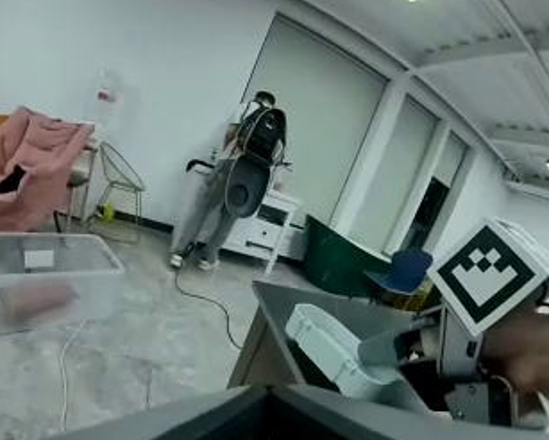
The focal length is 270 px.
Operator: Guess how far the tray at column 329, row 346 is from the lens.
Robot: 0.217 m or so.
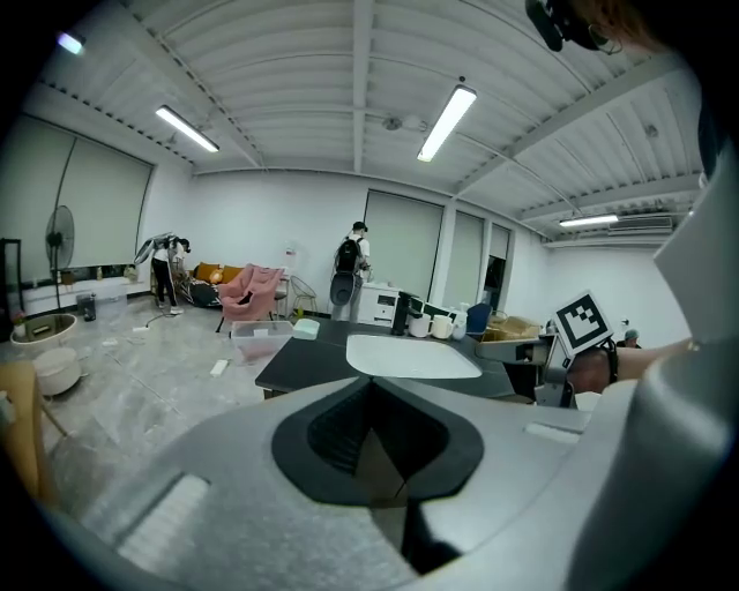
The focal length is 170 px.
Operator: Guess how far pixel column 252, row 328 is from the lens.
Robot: 1.673 m or so.
